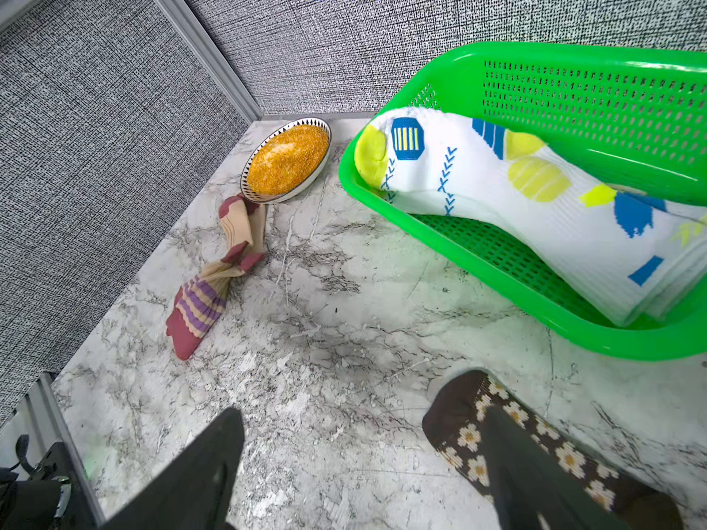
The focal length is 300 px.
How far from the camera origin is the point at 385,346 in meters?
0.35

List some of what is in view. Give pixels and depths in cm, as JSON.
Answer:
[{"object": "green basket", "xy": [592, 105], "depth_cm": 30.8}, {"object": "maroon-peach striped sock", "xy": [207, 293], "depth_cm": 47.4}]

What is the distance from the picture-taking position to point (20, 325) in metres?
0.61

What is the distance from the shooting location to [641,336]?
0.18m

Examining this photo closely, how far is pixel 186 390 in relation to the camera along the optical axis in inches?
17.98

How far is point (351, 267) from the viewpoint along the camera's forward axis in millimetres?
434

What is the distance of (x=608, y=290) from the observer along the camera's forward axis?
237 mm

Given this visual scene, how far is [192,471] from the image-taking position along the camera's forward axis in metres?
0.07

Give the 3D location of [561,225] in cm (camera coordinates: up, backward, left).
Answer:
(3.5, -27.4, -19.7)

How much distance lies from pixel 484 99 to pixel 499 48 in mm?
59

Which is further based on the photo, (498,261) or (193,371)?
(193,371)

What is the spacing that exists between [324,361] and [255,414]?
0.11 metres

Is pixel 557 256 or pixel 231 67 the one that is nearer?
pixel 557 256

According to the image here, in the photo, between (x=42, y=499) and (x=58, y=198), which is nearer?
(x=42, y=499)

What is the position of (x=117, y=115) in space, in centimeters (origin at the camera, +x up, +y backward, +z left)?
(29.0, -62.2, 48.9)

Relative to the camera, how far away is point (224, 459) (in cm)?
8.5

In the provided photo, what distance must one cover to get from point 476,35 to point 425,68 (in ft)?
0.28

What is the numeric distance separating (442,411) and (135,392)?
19.50 inches
